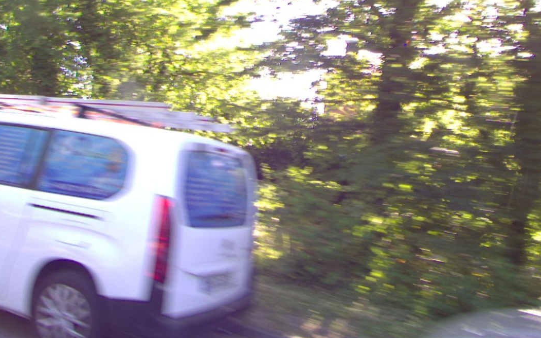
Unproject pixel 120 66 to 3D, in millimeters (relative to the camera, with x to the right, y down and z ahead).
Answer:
(-2699, -1773, 8989)

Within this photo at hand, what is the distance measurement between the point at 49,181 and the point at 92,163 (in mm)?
417

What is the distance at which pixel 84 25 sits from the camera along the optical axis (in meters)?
8.87

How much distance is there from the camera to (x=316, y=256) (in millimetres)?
7154

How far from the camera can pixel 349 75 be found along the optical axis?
327 inches

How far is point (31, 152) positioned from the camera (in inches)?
158

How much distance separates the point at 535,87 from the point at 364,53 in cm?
212

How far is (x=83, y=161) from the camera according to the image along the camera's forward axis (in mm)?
3821

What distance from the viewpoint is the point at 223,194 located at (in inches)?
161

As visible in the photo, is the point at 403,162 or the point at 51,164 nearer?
the point at 51,164

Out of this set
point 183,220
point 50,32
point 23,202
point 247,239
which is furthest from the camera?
point 50,32

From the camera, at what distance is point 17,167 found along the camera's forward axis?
159 inches

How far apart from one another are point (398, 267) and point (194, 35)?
4.26 m

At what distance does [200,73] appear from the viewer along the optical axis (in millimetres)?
13327

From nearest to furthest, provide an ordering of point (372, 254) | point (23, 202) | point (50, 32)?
1. point (23, 202)
2. point (372, 254)
3. point (50, 32)

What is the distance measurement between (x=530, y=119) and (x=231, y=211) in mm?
3240

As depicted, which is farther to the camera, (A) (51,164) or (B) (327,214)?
(B) (327,214)

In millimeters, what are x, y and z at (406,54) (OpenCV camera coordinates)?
(1596, -1300, 6039)

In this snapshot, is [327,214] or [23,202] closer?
[23,202]

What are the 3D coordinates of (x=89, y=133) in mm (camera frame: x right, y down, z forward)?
(-1409, -267, 3894)

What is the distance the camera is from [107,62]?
9.14 meters

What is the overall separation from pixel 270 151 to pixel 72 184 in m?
14.0

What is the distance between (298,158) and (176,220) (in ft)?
46.9
